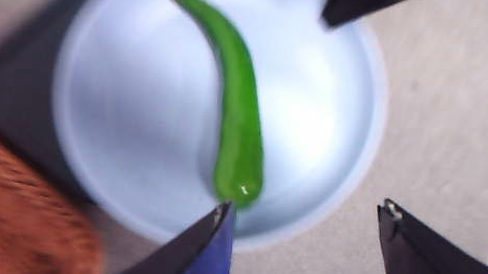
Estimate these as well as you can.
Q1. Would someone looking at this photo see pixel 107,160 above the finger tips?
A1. yes

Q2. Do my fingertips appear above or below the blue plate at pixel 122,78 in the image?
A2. below

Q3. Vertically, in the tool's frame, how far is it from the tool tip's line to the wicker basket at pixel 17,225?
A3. down by 11.3 cm

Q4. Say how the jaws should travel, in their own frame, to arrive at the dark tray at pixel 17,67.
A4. left by 23.4 cm, then down by 2.4 cm, then forward by 26.2 cm

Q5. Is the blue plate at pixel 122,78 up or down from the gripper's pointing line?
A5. down

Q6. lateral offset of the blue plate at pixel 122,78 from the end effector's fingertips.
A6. left by 14.2 cm

